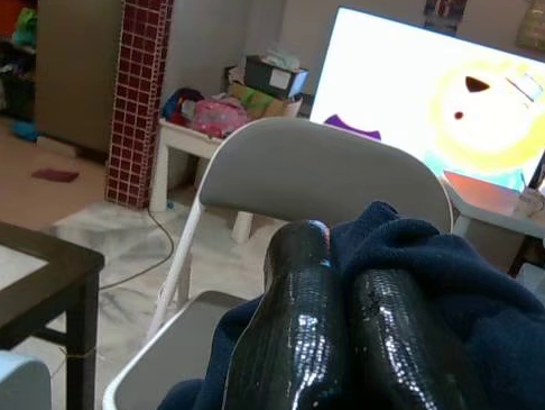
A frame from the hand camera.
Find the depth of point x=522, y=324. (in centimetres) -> 7.3 centimetres
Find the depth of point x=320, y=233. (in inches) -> 3.5 inches
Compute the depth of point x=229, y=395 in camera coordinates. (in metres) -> 0.062 metres
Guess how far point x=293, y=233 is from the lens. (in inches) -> 3.5 inches
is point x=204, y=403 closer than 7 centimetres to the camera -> no
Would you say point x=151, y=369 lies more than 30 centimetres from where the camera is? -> yes
